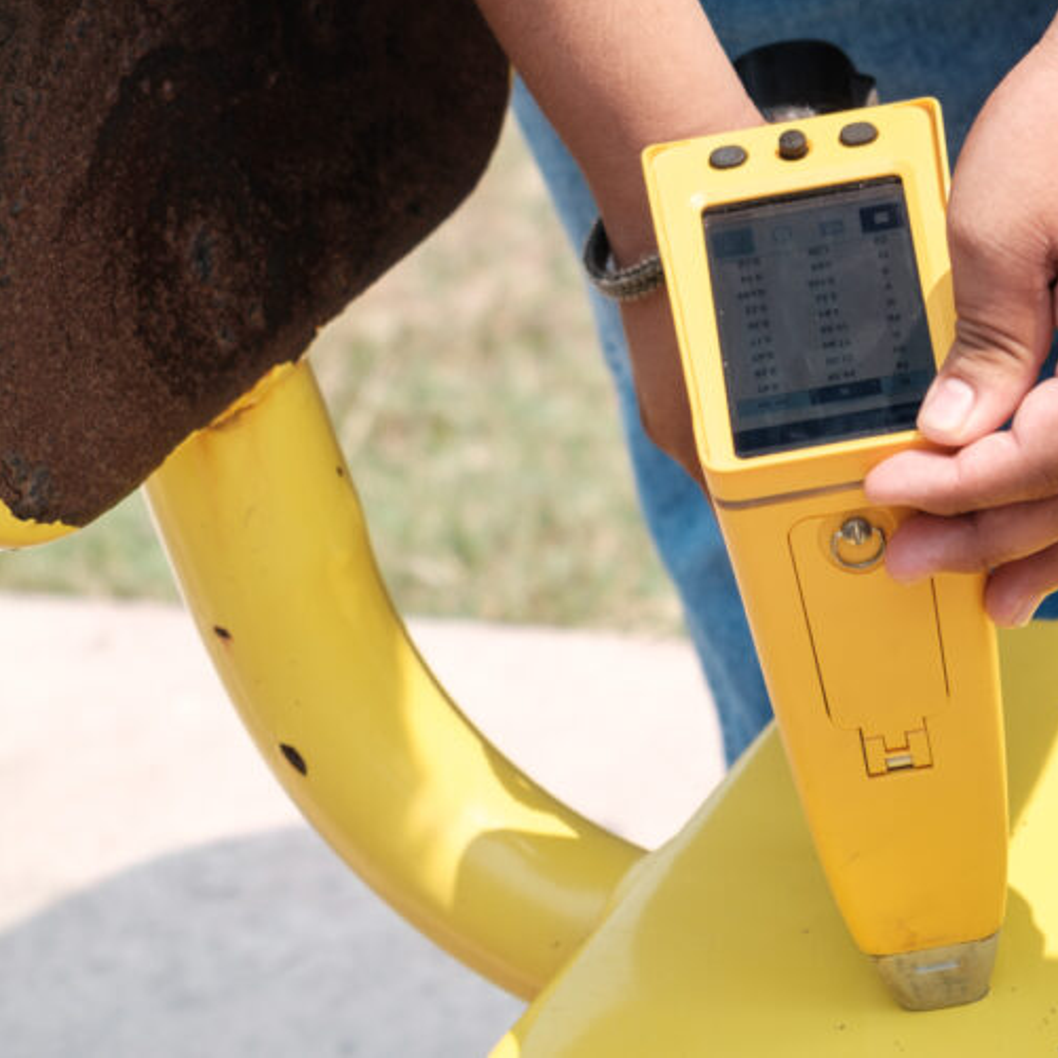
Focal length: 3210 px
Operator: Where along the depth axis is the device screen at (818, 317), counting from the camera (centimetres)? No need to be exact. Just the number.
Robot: 86
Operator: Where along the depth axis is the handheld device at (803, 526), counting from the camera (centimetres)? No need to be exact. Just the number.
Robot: 85
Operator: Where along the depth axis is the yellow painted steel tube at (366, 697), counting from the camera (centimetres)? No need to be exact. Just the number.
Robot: 106
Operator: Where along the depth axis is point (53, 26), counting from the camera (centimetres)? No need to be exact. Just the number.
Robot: 90
